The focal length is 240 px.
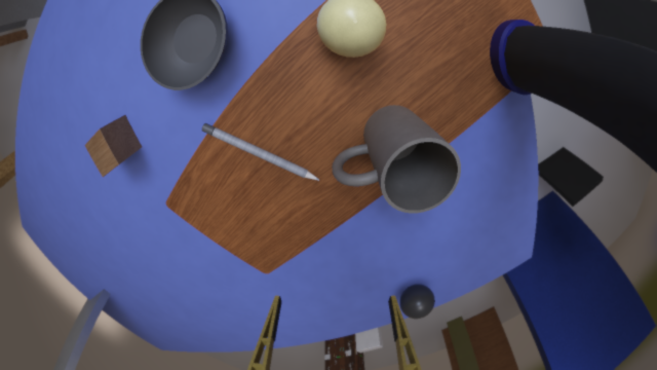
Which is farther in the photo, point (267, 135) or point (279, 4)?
point (267, 135)

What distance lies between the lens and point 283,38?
0.650 feet

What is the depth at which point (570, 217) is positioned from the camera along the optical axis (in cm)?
113.4

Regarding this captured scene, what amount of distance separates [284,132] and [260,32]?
109 mm

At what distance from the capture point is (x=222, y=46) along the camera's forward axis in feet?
0.557

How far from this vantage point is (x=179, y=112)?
233 millimetres

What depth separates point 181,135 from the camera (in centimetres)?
24.9

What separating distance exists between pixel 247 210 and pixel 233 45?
204 millimetres

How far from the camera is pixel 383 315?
47.0cm

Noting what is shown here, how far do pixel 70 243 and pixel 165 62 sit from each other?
70.2cm

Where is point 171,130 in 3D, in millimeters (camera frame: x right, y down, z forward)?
(-192, -67, 244)

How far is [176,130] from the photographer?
0.803ft

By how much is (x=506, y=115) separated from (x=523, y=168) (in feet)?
0.322

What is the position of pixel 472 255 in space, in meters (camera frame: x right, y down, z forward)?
(0.264, 0.128, 0.368)

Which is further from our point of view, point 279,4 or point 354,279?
point 354,279

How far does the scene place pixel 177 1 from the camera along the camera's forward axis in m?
0.150

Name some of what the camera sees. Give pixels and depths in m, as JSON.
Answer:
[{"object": "bowl", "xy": [183, 41], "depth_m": 0.187}, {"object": "pen", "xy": [257, 151], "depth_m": 0.251}, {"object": "ball", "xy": [351, 27], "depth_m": 0.146}, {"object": "mug", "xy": [410, 171], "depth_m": 0.236}, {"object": "cube", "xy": [113, 145], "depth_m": 0.204}]

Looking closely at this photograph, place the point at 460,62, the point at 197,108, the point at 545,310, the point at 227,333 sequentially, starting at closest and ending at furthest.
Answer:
the point at 460,62, the point at 197,108, the point at 227,333, the point at 545,310
